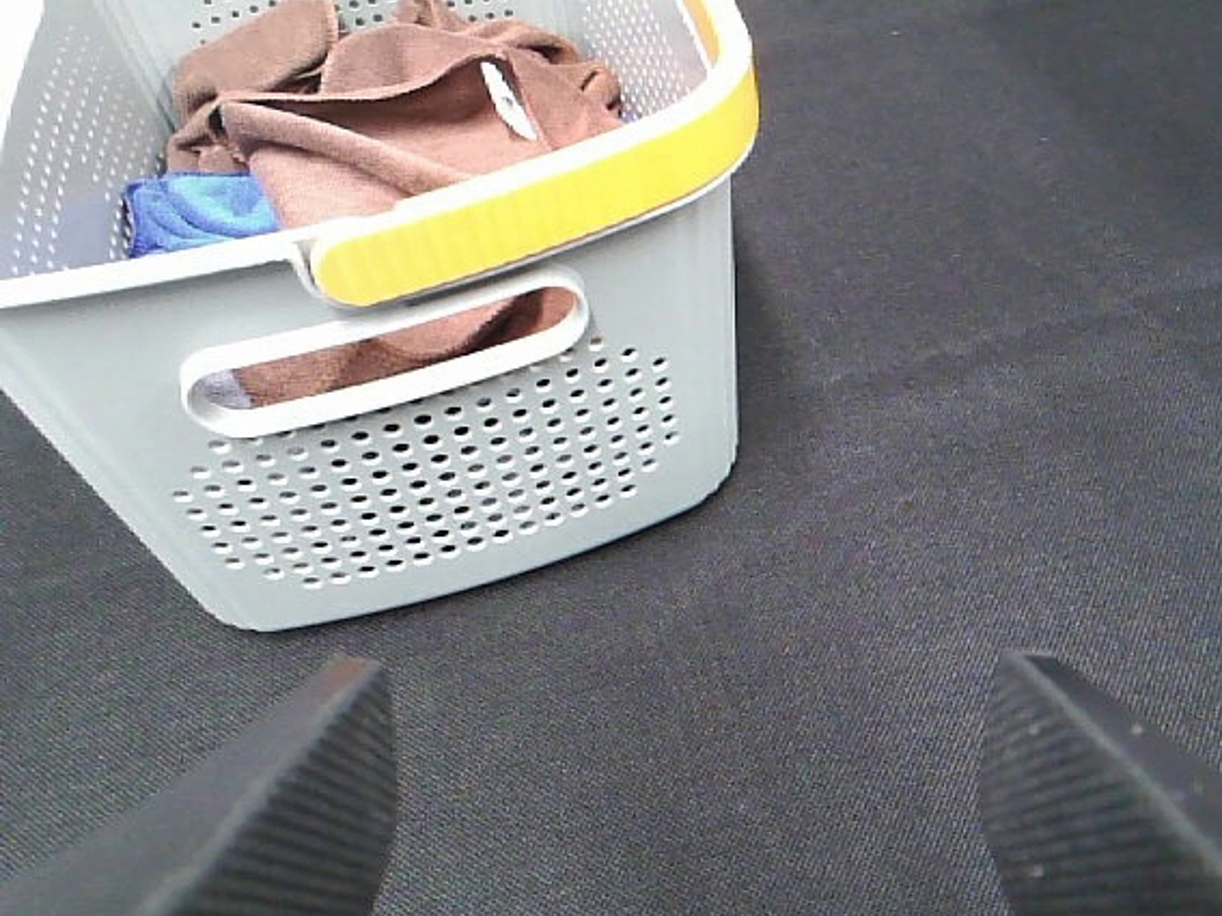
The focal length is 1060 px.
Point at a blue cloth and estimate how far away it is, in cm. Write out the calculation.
Pixel: (190, 212)
Edge pixels: (124, 220), (263, 193)
Size in pixels = sqrt((263 - 124)^2 + (220 - 193)^2) = 142 px
Physical size: about 6.5 cm
Depth = focal length * physical size / size in pixels = 1060 * 6.5 / 142 = 48.5 cm
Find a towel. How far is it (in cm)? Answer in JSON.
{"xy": [399, 126], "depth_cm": 51.5}
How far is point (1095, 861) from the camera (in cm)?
9.4
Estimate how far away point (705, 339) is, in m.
0.375
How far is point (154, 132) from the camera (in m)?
0.567
